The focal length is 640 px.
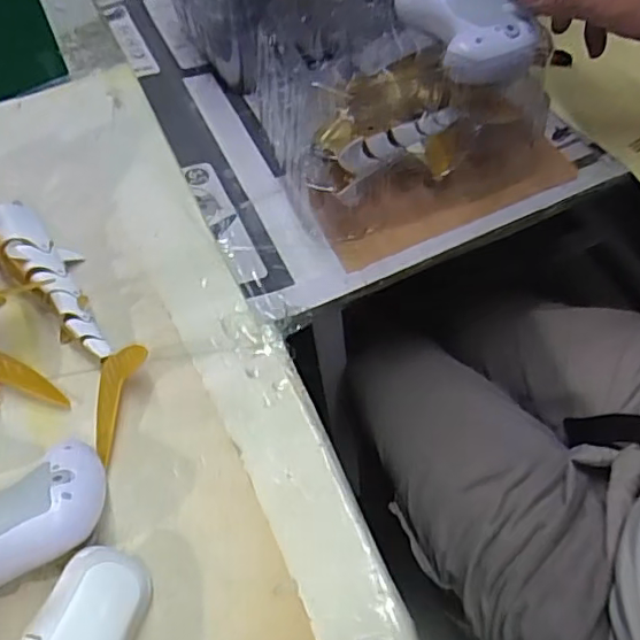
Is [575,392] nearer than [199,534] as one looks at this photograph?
No

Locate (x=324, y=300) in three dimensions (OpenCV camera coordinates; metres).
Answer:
(0.003, -0.014, 0.473)

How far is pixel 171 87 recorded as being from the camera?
0.603 meters

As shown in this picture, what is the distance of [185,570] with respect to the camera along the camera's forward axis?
37.6cm

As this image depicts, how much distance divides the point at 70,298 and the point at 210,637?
246 mm

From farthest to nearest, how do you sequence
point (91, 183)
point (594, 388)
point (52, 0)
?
point (52, 0) → point (594, 388) → point (91, 183)

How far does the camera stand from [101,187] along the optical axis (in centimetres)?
53.6

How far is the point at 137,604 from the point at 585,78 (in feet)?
1.812

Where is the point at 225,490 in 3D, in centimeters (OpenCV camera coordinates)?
(-5.9, 10.6, 40.1)

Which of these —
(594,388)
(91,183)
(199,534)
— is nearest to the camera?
(199,534)

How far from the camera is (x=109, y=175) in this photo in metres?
0.546

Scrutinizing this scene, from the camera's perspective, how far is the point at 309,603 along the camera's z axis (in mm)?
363

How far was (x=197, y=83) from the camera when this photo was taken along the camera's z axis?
0.609m

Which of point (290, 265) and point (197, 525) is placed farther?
point (290, 265)

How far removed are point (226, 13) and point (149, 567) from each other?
42.0 centimetres

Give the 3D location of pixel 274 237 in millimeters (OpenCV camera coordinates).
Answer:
(-36, -65, 505)

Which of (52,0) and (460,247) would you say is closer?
(460,247)

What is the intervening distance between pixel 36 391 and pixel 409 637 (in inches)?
11.35

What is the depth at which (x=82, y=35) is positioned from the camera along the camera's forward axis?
0.655m

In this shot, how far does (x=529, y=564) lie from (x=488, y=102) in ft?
1.189

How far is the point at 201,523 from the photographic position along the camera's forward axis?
1.284 ft

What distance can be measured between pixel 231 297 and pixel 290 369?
2.94 inches

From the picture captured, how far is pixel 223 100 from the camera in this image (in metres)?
0.598
